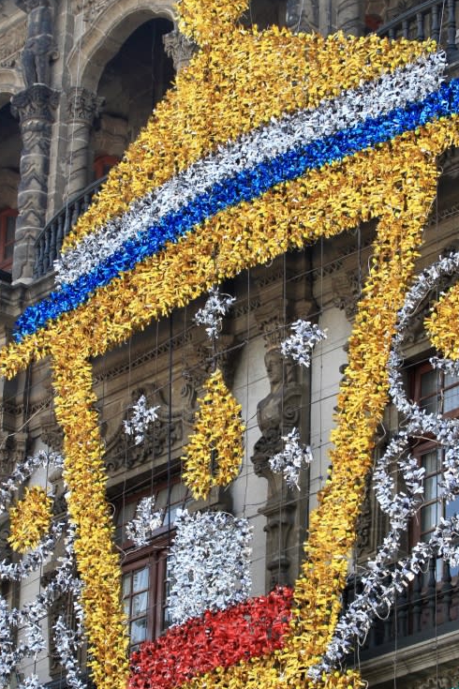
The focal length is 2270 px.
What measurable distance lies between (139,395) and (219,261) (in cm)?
213

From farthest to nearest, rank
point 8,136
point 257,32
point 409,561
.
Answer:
point 8,136, point 257,32, point 409,561

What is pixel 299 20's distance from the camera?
24314 millimetres

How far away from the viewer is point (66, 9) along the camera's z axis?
92.2ft

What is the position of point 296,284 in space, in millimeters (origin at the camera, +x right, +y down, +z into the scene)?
(667, -597, 22640)

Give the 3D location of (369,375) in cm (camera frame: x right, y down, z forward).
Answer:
(128, 28, 2069)

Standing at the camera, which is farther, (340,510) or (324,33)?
(324,33)

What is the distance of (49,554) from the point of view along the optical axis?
951 inches

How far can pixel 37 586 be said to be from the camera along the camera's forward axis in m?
24.3

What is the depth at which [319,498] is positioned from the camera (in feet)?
67.1

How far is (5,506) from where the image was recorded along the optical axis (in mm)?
24899

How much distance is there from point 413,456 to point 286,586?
1742 mm

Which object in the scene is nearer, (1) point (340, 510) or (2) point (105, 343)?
(1) point (340, 510)

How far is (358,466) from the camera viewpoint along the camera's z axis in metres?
20.4

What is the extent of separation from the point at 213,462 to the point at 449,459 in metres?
3.05

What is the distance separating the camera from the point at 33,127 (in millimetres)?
27457

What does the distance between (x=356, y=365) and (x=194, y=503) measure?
8.83 ft

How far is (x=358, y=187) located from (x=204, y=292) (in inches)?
87.7

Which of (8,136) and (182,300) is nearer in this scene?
(182,300)

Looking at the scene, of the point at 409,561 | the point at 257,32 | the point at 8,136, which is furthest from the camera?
the point at 8,136

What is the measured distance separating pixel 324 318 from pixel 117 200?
3085 mm

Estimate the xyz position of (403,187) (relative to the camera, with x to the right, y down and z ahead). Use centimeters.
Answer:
(162, -145, 2112)

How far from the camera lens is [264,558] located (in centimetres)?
2152
